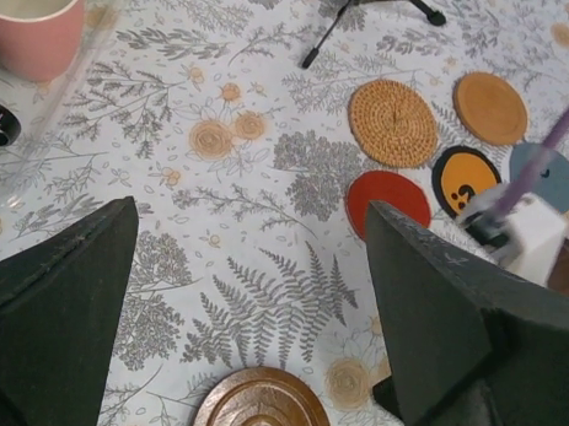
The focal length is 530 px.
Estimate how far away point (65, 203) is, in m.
0.43
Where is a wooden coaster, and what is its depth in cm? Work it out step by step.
Pixel: (390, 114)
Opposite edges: (372, 82), (414, 166)
Size in the image = √((414 − 372)² + (166 − 82)²) = 94 px
True size ≈ 9.8 cm
Depth = focal length × true size ÷ size in the image = 530 × 9.8 ÷ 94 = 55.3 cm
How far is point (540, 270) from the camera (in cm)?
30.6
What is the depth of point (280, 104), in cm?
52.1
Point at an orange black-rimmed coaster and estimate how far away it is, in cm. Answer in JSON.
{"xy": [466, 176], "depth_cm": 54.0}
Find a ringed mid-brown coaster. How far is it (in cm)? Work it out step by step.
Pixel: (263, 403)
Opposite edges: (204, 400), (318, 400)
Size in the image = 318 − 204 = 114 px
True size ≈ 8.8 cm
Depth = focal length × true size ÷ size in the image = 530 × 8.8 ÷ 114 = 40.9 cm
